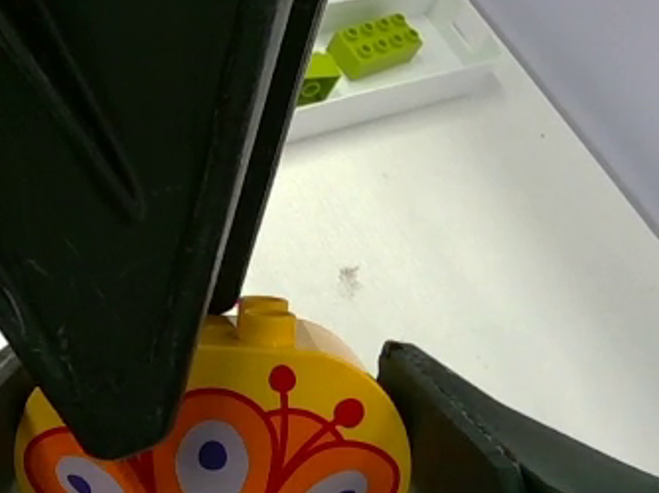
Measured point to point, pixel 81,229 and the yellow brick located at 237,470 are 51 millimeters apart.
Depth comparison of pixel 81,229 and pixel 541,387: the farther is pixel 541,387.
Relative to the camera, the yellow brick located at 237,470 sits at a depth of 120 millimeters.
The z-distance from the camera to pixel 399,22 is 570 millimeters.
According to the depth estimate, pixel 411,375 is 127 millimeters from the camera.
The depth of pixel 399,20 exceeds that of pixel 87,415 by 480 millimeters.
